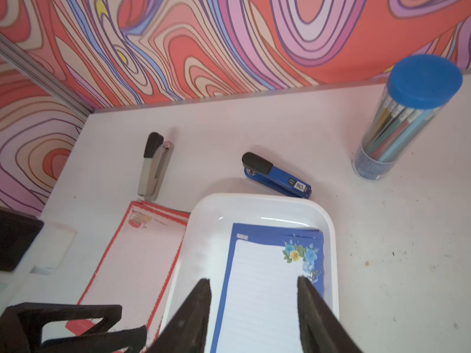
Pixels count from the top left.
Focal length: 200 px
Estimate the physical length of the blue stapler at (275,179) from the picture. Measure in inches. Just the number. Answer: 6.0
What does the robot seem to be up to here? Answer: It seems to be sorting or tidying stationery on a table, perhaps using the white tray.
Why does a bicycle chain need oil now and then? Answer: Oil reduces friction and wear between the moving links and helps keep rust away.
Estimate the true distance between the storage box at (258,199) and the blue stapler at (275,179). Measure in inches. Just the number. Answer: 2.3
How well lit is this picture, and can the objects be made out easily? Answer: The scene is evenly and brightly lit, and the main objects are clear enough to make out.
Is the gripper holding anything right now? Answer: Nothing that can be seen
